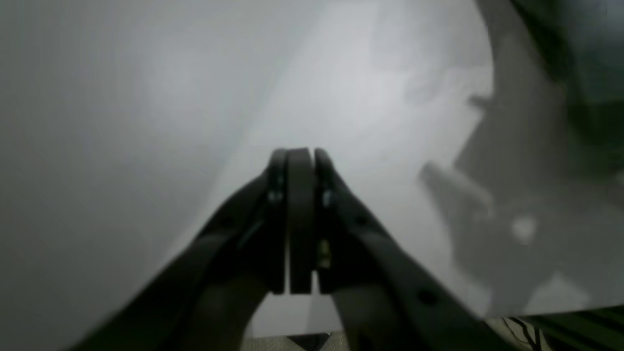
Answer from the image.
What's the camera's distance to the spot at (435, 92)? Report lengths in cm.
Approximately 21.1 cm
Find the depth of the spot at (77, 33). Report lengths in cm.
Approximately 20.1 cm
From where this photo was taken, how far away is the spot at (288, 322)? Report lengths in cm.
Approximately 20.7 cm
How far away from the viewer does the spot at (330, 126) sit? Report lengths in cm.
Approximately 20.9 cm
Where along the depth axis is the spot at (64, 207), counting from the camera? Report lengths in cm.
Approximately 19.9 cm
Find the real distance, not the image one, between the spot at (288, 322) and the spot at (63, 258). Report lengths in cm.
Approximately 14.3 cm
